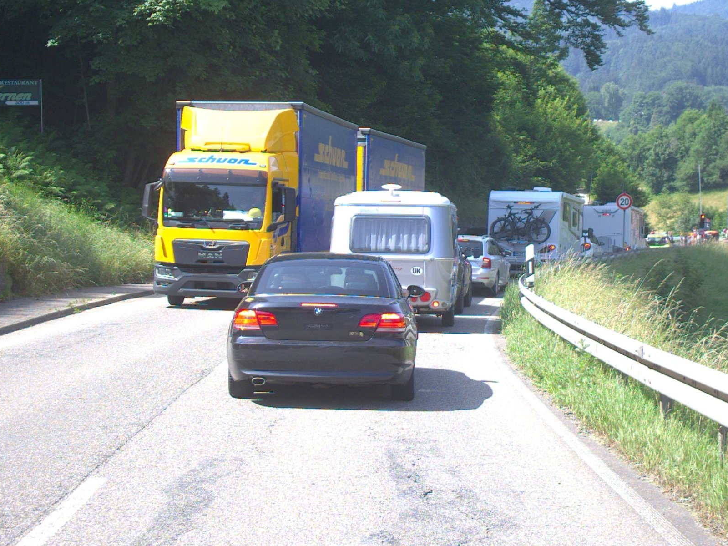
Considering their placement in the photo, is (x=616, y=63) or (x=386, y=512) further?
(x=616, y=63)

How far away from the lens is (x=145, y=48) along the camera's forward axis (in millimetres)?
43683

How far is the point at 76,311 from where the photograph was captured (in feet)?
87.9

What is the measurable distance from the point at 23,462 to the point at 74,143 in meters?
36.0

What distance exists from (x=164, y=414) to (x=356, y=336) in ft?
5.84

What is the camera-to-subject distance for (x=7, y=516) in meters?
8.42

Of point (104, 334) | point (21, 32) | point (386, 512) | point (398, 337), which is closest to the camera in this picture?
point (386, 512)

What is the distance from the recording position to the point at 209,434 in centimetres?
1192

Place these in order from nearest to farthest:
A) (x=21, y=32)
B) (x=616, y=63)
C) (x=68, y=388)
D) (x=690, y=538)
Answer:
(x=690, y=538) → (x=68, y=388) → (x=21, y=32) → (x=616, y=63)

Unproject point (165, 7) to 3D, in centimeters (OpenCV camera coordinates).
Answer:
(-519, -688, 4070)

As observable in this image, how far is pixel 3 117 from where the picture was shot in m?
44.2

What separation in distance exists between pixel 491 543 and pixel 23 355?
1203cm

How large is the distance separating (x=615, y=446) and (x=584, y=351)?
16.9 ft

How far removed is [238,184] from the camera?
29.5m

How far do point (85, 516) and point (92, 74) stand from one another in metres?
41.8

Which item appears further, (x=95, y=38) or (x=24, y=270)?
(x=95, y=38)

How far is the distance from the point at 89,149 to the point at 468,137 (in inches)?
1210

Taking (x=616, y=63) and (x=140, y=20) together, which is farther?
(x=616, y=63)

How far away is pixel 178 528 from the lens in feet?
26.7

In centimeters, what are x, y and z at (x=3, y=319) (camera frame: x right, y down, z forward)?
(-550, 71, 2378)

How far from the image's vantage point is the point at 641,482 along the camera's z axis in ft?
33.2

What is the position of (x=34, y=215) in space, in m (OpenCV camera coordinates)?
(-7.07, -1.21, 33.42)

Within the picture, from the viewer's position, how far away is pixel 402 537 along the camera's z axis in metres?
8.01
